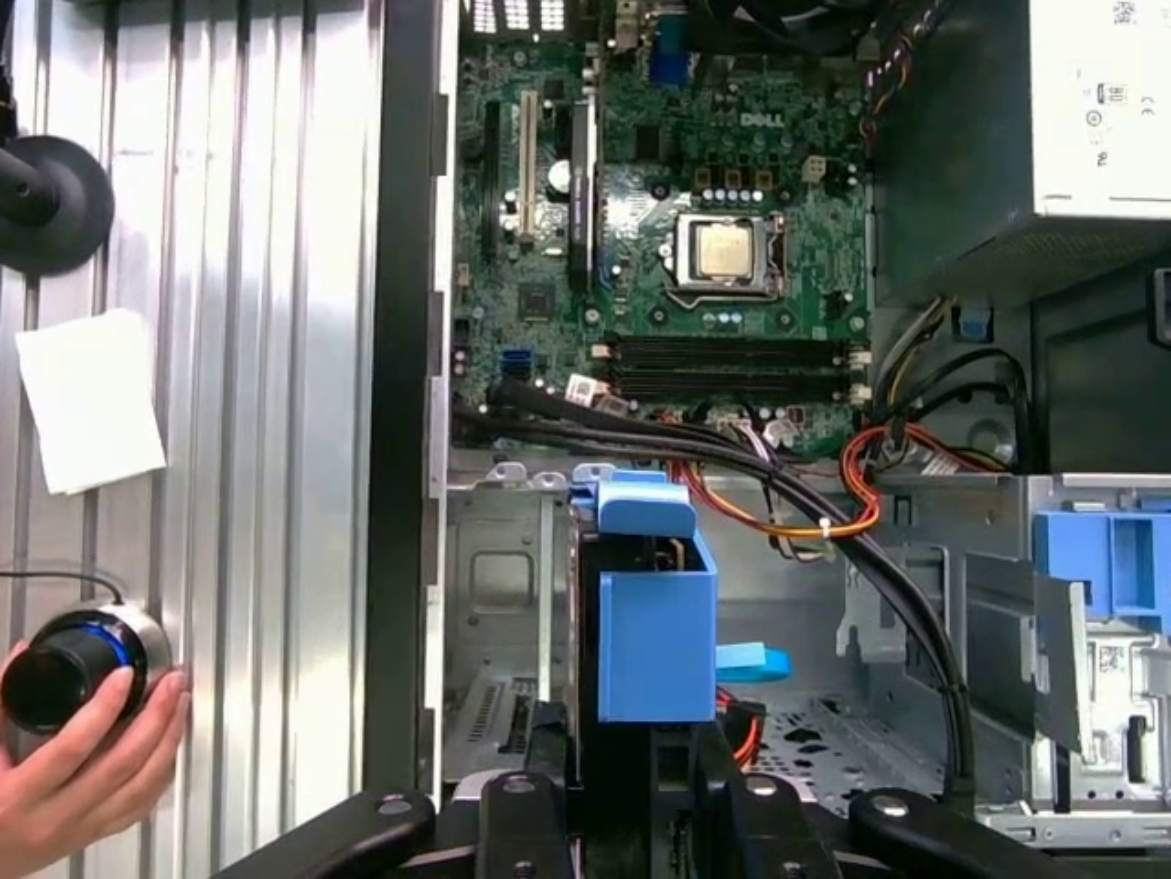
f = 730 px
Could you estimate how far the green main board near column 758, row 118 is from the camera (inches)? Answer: 17.0 inches.
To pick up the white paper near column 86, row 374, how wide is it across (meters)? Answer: 0.069 meters.
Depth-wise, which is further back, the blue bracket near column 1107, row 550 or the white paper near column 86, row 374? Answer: The white paper.
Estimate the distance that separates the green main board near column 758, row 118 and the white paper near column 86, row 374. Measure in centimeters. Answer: 42.6 centimeters.
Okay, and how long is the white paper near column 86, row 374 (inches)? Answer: 3.8 inches.
